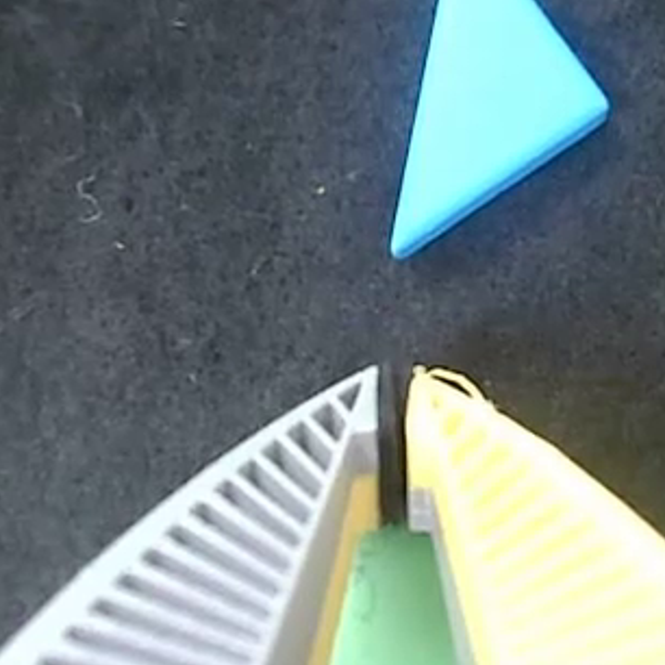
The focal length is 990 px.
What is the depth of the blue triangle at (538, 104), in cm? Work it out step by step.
Actual size ≈ 2.4 cm
Edges: (419, 81), (607, 118)
Size in the image = √((607 − 419)² + (118 − 81)²) = 192 px
Distance from the camera = focal length × actual size ÷ size in the image = 990 × 2.4 ÷ 192 = 12.4 cm
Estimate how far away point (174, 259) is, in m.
0.137
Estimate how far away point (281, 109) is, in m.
0.137
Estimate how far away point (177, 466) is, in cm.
13.5
